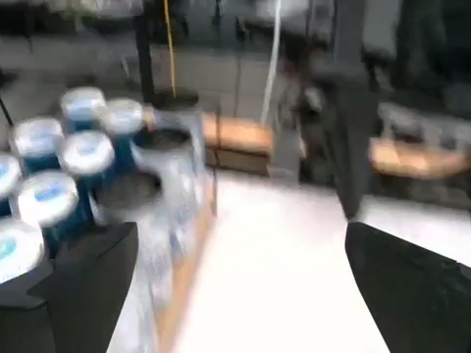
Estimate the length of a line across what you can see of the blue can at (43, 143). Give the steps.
Real size ≈ 4.7 cm
Edge pixels: (12, 149), (62, 140)
Size in pixels = √((62 − 12)² + (149 − 140)²) = 51 px
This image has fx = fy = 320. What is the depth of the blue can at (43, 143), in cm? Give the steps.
Depth = focal length × real size ÷ size in pixels = 320 × 4.7 ÷ 51 = 29.5 cm
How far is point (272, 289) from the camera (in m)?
0.394
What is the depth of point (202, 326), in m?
0.358
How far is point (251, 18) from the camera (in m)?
0.826
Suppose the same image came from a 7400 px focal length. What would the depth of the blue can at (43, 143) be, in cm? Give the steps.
Depth = focal length × real size ÷ size in pixels = 7400 × 4.7 ÷ 51 = 682.0 cm
